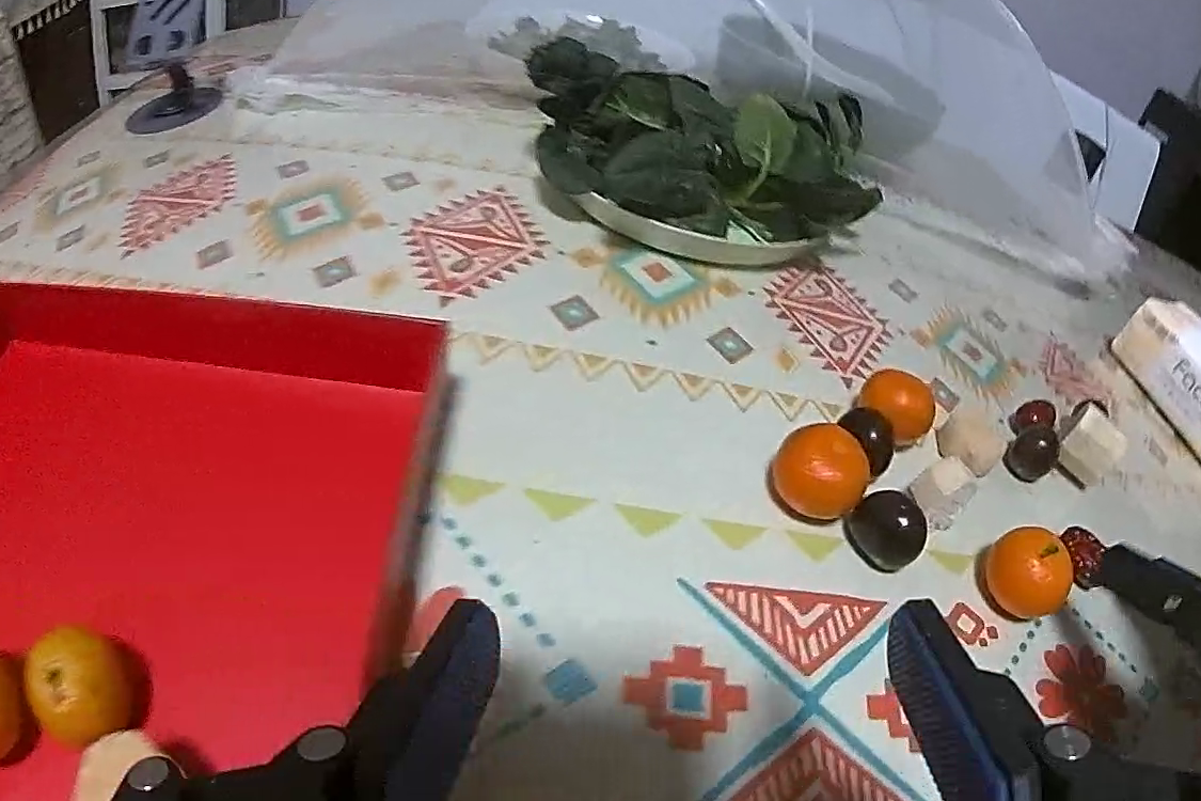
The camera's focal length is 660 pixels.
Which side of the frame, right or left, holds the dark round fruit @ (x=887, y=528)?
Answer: right
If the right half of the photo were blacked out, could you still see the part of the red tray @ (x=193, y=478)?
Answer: yes
